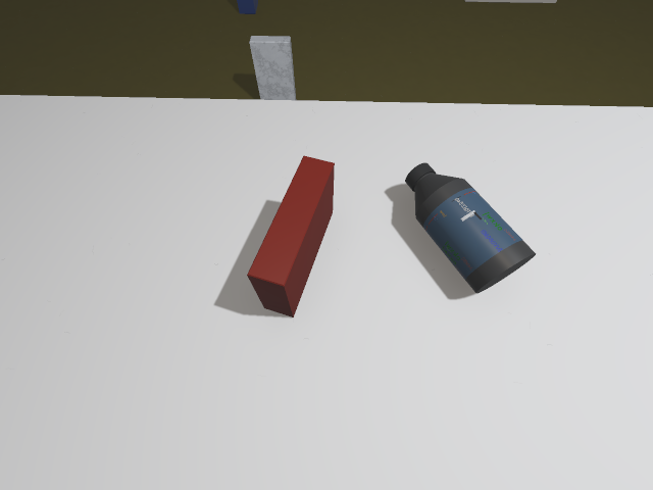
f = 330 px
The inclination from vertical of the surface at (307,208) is 89 deg.
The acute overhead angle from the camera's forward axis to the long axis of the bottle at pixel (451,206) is 29 deg.
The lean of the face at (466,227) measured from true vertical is 57 deg.
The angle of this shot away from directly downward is 29 deg.
